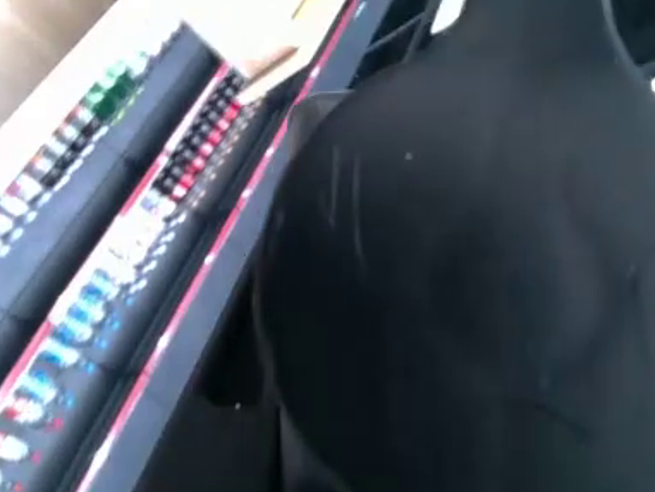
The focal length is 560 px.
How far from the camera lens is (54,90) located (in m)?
0.43

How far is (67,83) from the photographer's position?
437 millimetres

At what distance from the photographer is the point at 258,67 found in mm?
803

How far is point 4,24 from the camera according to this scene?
58.7 cm
